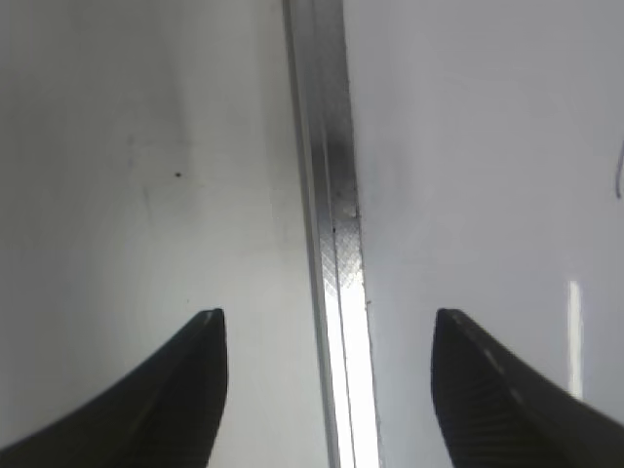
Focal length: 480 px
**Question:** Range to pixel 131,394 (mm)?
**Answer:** about 80 mm

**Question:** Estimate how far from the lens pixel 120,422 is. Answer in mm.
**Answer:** about 72 mm

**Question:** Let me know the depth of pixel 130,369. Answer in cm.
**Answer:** about 18.7 cm

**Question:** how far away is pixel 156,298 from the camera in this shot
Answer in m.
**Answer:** about 0.184 m

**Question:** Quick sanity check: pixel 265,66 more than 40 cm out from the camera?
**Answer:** no

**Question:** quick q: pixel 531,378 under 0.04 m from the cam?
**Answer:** no

